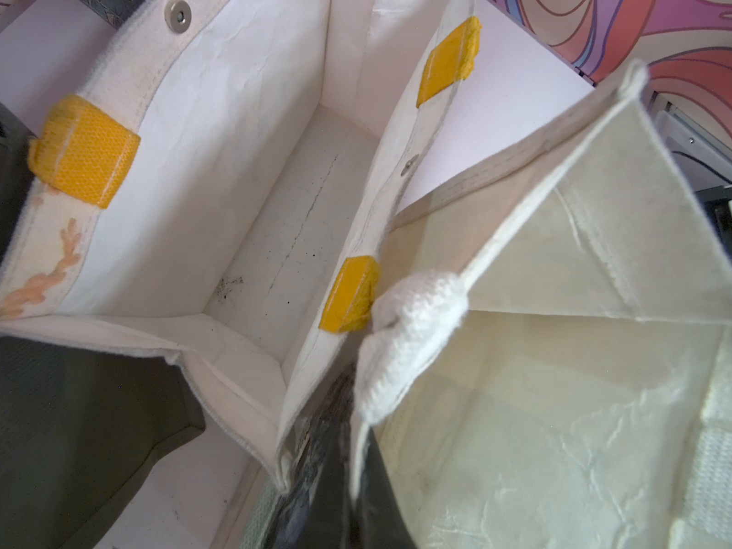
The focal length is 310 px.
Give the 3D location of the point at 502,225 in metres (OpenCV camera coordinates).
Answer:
(0.033, -0.011, 0.076)

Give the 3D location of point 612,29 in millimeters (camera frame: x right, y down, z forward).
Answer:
(381, -356, 490)

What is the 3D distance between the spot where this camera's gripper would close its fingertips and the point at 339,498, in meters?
0.03

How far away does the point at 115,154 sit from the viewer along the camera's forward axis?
0.14m

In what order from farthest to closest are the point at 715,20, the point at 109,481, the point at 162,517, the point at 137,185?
the point at 715,20 → the point at 162,517 → the point at 109,481 → the point at 137,185

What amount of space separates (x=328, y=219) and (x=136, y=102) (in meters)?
0.24

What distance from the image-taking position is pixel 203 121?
191 millimetres

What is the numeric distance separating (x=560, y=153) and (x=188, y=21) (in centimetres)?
18.3

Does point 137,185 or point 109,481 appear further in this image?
point 109,481

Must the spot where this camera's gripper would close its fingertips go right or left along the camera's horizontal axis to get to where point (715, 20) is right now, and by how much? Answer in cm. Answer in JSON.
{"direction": "right", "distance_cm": 47.1}

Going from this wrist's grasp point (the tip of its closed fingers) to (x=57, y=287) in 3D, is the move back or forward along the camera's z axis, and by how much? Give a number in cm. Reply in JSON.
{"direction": "forward", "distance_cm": 3.2}

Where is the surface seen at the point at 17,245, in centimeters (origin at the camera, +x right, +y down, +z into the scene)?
(-13.5, -1.0, 11.2)

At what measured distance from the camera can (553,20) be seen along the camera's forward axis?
518mm

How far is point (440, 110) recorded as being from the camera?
176 millimetres

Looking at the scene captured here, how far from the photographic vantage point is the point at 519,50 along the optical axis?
47.7cm

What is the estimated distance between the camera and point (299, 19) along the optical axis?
229 millimetres

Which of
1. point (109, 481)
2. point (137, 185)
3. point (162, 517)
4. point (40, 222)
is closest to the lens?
point (40, 222)

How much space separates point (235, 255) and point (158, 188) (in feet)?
0.59

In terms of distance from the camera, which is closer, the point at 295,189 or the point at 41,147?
the point at 41,147

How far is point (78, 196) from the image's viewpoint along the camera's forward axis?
0.13 m

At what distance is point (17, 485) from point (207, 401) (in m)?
0.09

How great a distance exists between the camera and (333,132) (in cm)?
39.1

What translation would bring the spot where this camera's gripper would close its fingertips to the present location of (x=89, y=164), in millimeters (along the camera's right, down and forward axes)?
(-120, -95, 35)

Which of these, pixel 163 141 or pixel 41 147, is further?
pixel 163 141

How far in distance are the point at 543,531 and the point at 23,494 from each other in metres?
0.25

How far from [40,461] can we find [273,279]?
0.773 feet

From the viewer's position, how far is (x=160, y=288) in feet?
0.71
